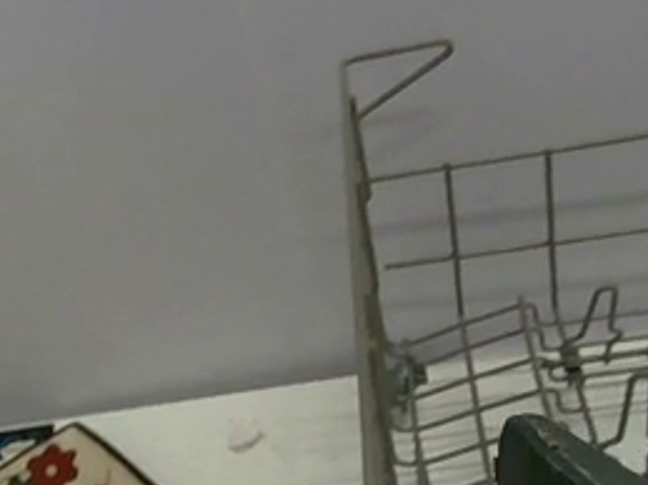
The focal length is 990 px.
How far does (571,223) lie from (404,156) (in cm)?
12.2

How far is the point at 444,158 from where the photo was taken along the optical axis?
2.087ft

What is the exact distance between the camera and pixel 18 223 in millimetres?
649

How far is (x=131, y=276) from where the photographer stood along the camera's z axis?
0.676 meters

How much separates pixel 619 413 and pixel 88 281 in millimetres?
362

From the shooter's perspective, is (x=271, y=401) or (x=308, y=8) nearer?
(x=308, y=8)

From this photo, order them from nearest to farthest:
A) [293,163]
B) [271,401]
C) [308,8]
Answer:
[308,8], [293,163], [271,401]

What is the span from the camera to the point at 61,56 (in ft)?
1.935

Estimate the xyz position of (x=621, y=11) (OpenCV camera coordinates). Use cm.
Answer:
(17.1, -13.2, 59.0)

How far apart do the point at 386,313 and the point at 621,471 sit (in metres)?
0.577

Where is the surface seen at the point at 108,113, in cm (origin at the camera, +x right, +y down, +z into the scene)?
(-13.4, -7.9, 61.1)

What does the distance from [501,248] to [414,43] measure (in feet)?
0.511

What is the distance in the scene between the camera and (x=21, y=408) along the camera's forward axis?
737mm

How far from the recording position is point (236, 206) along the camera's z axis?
0.649 meters

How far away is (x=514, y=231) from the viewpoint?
0.662 m

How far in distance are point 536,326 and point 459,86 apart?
0.579ft

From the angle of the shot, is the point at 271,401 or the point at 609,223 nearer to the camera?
the point at 609,223

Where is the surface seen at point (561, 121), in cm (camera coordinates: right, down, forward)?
(14.6, -7.4, 62.5)

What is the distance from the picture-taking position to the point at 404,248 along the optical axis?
668 millimetres

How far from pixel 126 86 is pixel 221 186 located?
89 mm

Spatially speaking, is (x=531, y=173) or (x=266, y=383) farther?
(x=266, y=383)

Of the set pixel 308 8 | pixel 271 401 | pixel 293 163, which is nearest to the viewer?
pixel 308 8

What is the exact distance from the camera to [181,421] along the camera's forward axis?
711 millimetres
